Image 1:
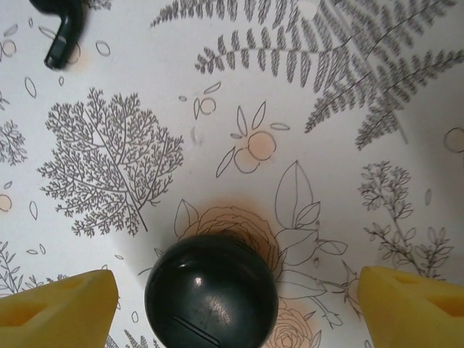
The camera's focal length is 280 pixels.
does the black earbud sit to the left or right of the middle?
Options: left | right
left

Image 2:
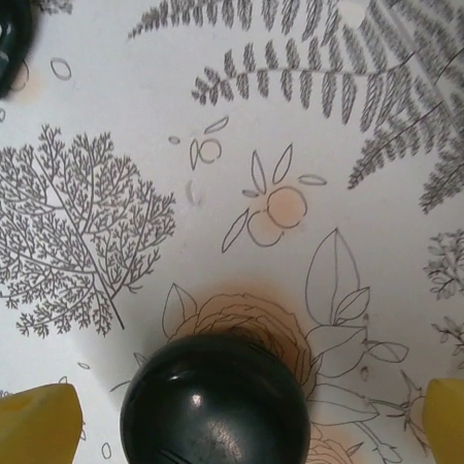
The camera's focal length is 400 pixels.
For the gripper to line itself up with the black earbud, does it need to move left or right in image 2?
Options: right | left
left

